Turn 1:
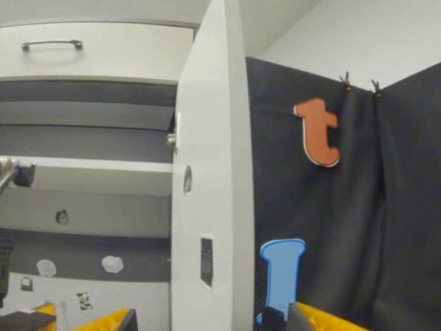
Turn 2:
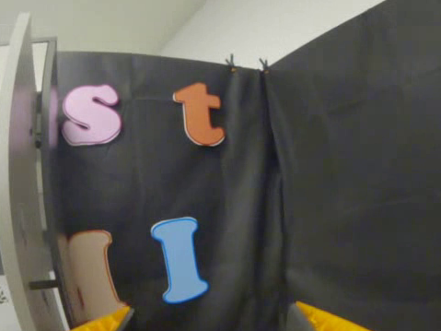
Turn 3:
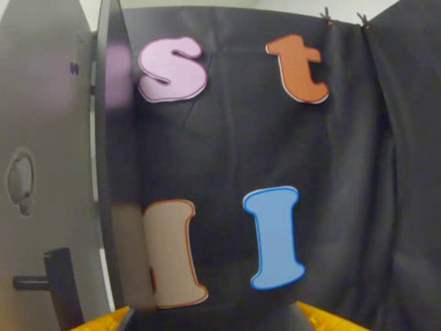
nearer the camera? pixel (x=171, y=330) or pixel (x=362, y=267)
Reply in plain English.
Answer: Going with pixel (x=171, y=330).
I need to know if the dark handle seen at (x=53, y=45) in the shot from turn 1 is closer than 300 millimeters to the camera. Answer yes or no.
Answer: no
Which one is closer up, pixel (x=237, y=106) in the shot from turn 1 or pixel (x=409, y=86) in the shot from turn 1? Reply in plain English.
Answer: Pixel (x=237, y=106) in the shot from turn 1, by the look of it.
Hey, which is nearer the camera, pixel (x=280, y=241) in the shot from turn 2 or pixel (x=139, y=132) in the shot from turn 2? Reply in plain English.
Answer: Pixel (x=139, y=132) in the shot from turn 2 is in front.
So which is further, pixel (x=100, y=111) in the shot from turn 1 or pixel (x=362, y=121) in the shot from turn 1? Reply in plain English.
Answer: Pixel (x=362, y=121) in the shot from turn 1, it's more distant.
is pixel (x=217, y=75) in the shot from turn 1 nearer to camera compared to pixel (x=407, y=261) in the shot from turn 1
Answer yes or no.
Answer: yes
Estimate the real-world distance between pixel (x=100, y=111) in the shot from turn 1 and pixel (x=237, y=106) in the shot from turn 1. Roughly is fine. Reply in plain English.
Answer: Approximately 457 millimeters.
